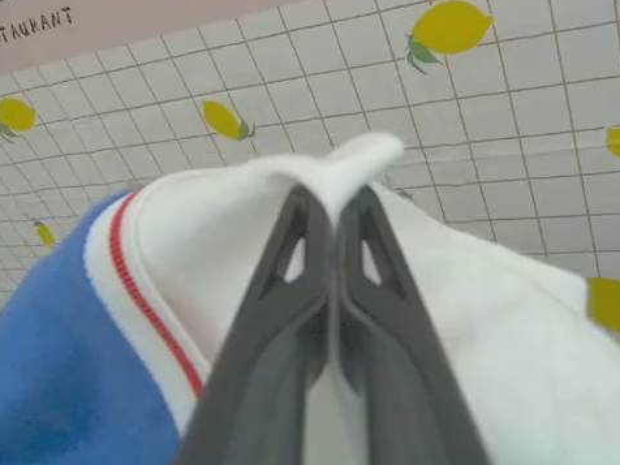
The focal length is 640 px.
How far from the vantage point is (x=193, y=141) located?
0.77m

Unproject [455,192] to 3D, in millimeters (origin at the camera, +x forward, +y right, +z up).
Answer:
(690, 157, 44)

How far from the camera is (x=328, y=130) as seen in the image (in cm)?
68.9

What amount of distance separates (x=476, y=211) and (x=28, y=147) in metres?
0.60

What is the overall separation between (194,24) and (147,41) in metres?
0.07

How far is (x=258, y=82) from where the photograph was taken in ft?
2.24

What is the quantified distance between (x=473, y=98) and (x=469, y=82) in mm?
17

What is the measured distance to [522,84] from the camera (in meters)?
0.58

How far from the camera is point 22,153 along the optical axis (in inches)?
35.11

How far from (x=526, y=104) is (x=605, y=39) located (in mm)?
91

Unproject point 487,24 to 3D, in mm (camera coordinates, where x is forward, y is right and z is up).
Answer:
(556, 160, 186)

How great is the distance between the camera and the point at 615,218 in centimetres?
64.3

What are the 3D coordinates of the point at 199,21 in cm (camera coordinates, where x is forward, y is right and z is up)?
(65.4, -11.5, 22.2)

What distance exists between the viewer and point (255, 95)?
0.69m

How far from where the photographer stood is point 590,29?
0.53 meters

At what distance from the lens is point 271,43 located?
25.33 inches
